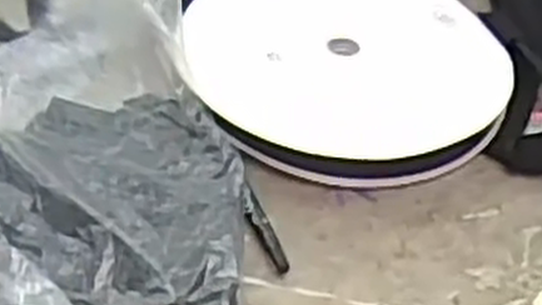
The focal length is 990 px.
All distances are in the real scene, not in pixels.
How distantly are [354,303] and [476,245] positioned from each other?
0.246ft

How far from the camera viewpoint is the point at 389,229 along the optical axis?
0.52m

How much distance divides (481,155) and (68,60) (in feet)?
0.81

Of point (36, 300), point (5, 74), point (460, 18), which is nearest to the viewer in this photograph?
point (36, 300)

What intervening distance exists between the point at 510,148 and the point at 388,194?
0.08m

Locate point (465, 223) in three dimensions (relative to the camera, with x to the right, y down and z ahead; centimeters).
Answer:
(10.0, 3.6, 53.0)

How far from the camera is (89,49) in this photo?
0.60m

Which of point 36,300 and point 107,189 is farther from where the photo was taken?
point 107,189

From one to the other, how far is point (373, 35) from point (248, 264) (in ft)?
0.60

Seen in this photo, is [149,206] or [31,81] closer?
[149,206]

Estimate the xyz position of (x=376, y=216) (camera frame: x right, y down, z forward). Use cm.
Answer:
(5.5, 3.4, 53.0)

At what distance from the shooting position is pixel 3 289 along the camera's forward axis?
17.62 inches

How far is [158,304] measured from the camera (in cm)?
44.6

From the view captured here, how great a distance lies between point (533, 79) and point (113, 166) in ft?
0.85

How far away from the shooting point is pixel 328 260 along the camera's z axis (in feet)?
1.66

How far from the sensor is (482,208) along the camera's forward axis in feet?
1.76

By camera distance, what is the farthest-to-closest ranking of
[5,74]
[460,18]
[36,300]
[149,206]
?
[460,18], [5,74], [149,206], [36,300]

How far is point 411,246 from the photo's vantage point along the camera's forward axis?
517mm

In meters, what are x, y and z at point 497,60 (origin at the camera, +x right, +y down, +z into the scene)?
(0.138, -0.056, 0.619)

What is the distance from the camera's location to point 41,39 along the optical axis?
0.60 metres

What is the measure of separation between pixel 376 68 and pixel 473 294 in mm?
167

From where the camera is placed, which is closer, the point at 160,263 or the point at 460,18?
the point at 160,263

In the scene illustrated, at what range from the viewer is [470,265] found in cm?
50.7
